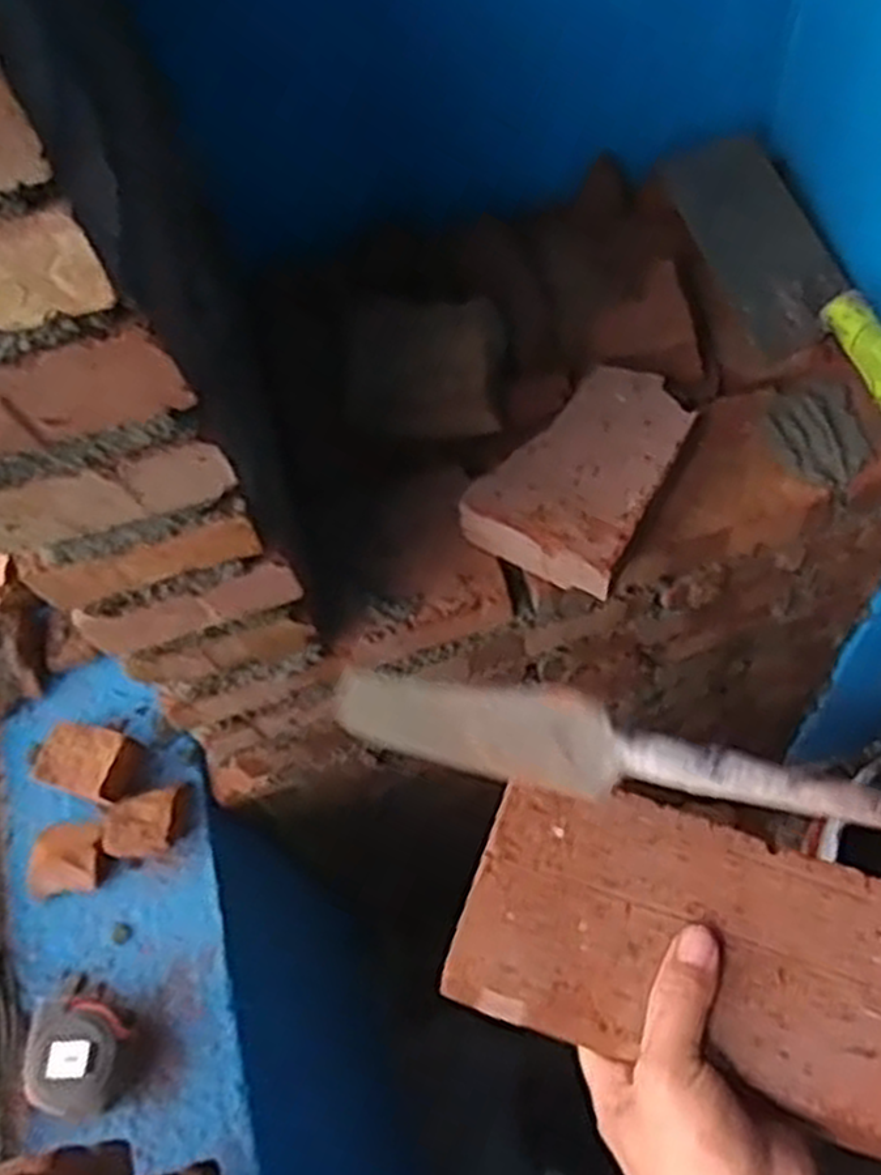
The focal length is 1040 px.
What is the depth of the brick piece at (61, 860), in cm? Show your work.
Edge pixels: (27, 861), (105, 861)
Actual span: about 5.7 cm
Apparent span = 105 - 27 = 78 px
Depth = focal length * actual span / apparent span = 1040 * 5.7 / 78 = 76.0 cm
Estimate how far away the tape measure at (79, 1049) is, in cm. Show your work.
Edge pixels: (77, 976), (77, 1123)
Actual span: about 9.7 cm
Apparent span = 1123 - 976 = 147 px
Depth = focal length * actual span / apparent span = 1040 * 9.7 / 147 = 68.6 cm
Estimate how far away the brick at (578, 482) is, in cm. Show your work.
Edge pixels: (624, 368), (521, 571)
Actual span: about 15.2 cm
Apparent span = sqrt((624 - 521)^2 + (571 - 368)^2) = 228 px
Depth = focal length * actual span / apparent span = 1040 * 15.2 / 228 = 69.3 cm
